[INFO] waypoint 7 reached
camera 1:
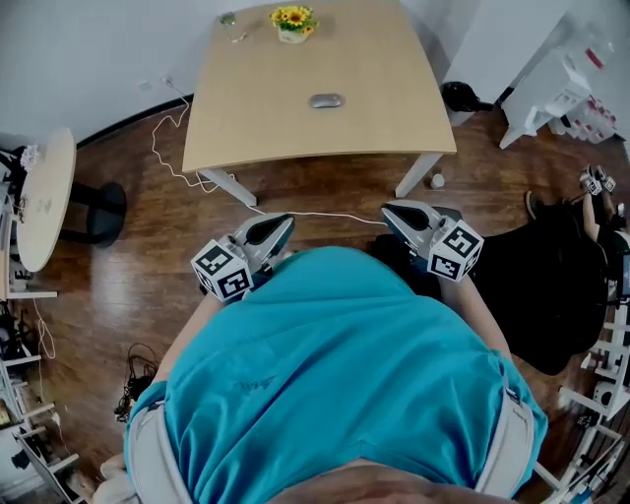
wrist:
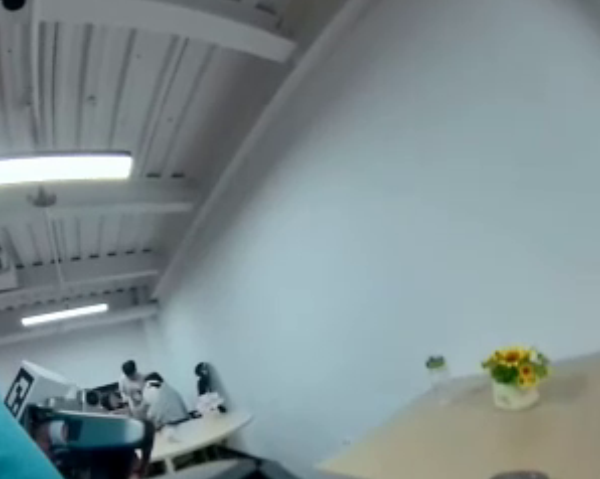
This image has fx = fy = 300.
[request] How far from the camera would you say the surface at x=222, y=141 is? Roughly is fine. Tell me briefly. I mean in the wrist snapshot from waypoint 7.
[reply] The surface at x=222, y=141 is at a depth of 245 centimeters.
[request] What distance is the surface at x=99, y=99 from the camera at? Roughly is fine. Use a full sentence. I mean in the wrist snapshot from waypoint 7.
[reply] The image puts the surface at x=99, y=99 at a depth of 179 centimeters.
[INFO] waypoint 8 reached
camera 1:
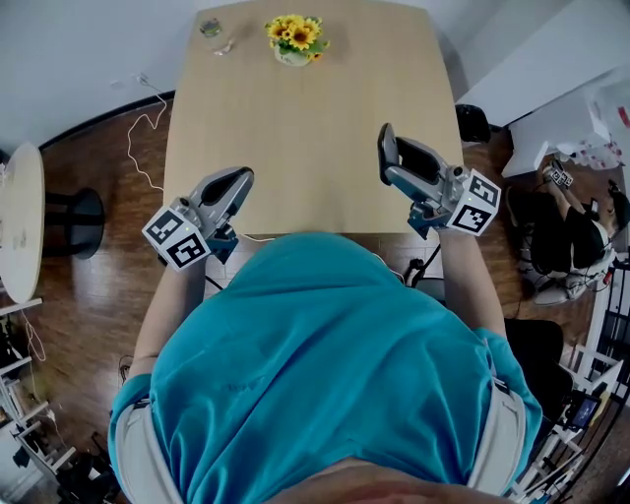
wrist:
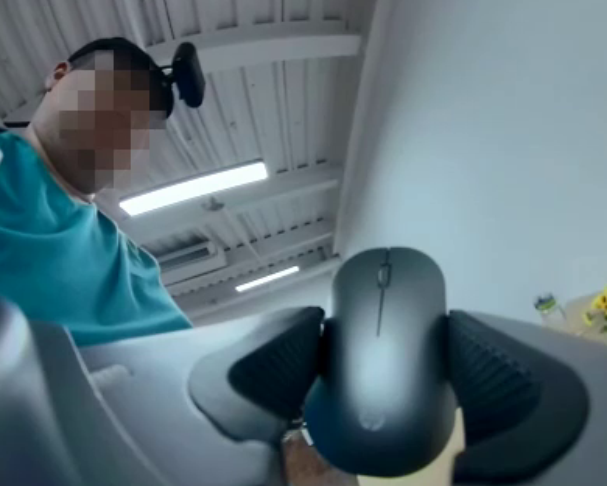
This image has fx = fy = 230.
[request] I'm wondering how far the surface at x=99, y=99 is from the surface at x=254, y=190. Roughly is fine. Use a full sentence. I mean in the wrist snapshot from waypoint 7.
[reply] Between the surface at x=254, y=190 and the surface at x=99, y=99, the distance is 127 centimeters.
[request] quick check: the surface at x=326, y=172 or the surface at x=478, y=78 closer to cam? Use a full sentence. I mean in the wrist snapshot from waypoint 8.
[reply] Comparing the surface at x=326, y=172 with the surface at x=478, y=78, the nearer to the camera is the surface at x=478, y=78.
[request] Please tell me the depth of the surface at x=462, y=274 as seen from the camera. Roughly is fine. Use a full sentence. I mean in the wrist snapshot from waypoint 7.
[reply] The distance between the lens and the surface at x=462, y=274 is 122 centimeters.
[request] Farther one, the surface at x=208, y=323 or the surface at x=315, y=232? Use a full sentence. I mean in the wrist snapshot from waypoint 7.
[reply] Between the surface at x=208, y=323 and the surface at x=315, y=232, the more distant from the lens is the surface at x=208, y=323.
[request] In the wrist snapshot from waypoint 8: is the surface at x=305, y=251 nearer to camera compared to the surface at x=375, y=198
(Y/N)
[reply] N
